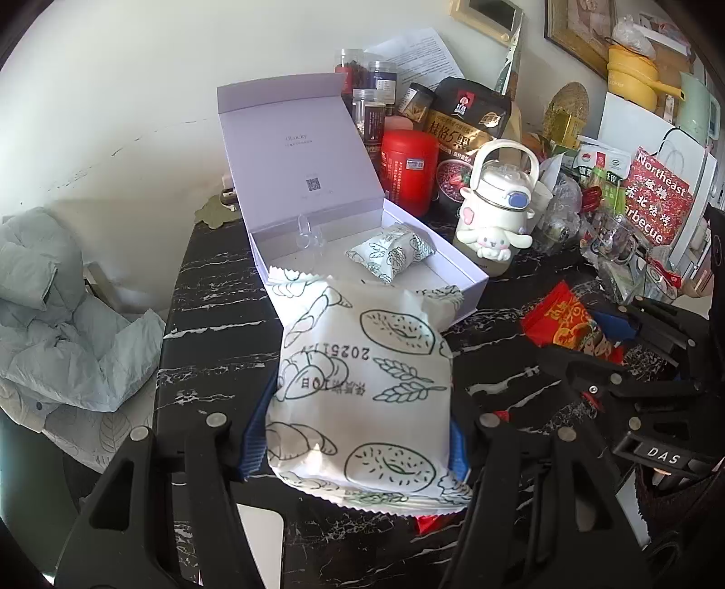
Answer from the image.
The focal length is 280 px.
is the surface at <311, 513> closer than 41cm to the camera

yes

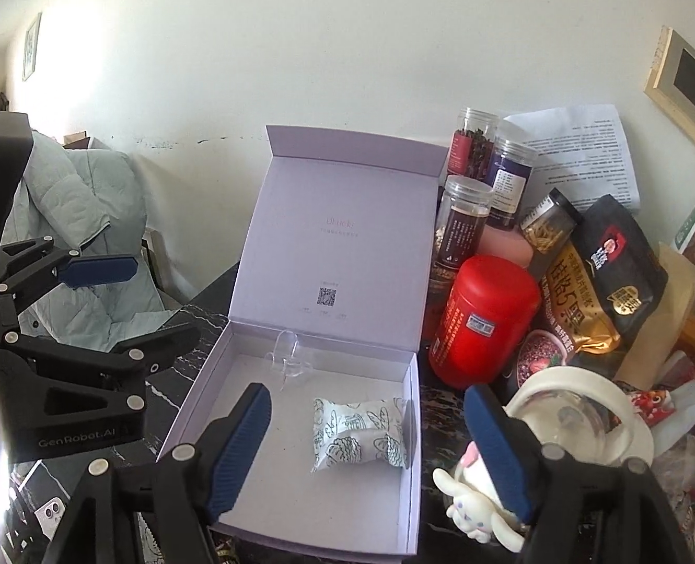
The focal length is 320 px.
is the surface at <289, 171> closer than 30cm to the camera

no

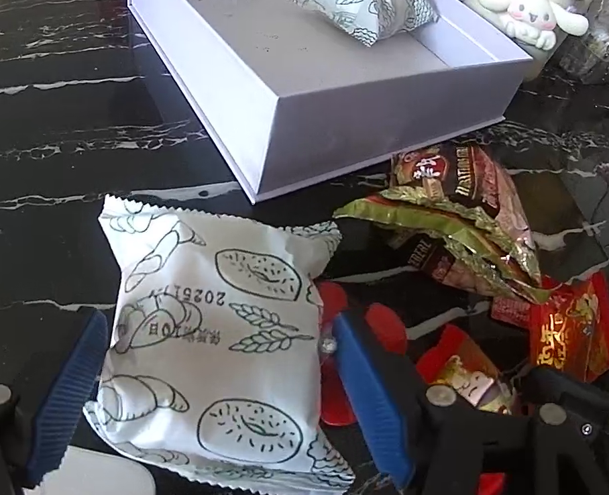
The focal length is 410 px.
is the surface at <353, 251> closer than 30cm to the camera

yes

